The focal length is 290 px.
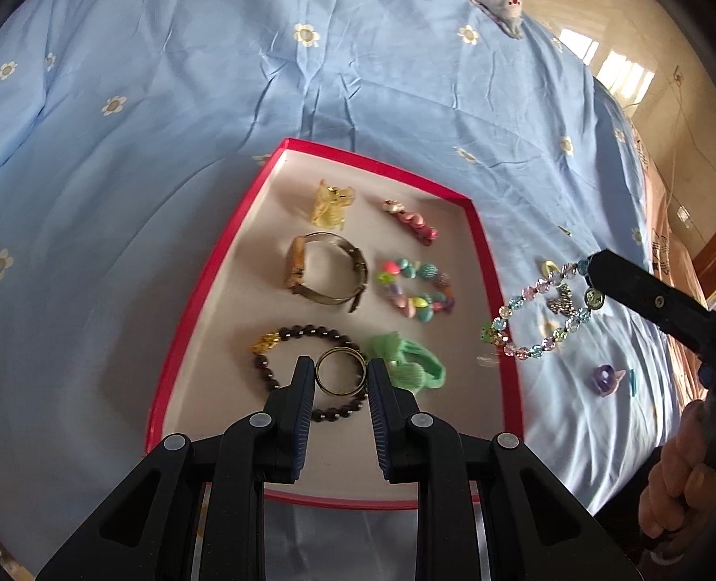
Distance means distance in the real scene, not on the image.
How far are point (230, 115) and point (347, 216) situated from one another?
0.846 ft

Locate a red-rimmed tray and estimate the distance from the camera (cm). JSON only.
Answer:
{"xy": [485, 247], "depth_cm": 25.3}

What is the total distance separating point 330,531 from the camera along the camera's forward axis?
0.11m

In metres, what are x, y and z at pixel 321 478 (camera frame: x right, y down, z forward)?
(-0.018, 0.101, 0.129)

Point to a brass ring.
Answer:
(341, 371)

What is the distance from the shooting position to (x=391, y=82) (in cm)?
39.7

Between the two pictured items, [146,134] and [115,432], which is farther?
[146,134]

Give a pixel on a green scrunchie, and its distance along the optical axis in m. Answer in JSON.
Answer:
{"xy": [411, 365], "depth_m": 0.168}

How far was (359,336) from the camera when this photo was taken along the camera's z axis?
18.7 centimetres

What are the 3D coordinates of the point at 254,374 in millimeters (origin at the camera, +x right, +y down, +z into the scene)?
(-58, 48, 151)

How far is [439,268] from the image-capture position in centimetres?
25.0

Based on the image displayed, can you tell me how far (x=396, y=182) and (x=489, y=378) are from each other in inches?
8.38

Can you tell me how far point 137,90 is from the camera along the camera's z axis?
270 millimetres

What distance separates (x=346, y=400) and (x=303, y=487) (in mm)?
58

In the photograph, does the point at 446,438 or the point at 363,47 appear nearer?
the point at 446,438

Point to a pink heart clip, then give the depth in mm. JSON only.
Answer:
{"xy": [411, 220], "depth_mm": 262}

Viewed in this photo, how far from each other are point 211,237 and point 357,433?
163mm

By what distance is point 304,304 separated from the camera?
0.19 meters

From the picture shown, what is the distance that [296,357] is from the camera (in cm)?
16.5

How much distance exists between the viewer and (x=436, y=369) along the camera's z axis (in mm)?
183

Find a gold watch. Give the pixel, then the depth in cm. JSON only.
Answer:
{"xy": [327, 271], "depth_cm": 20.9}

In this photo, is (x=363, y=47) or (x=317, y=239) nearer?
(x=317, y=239)

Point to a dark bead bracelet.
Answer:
(278, 354)
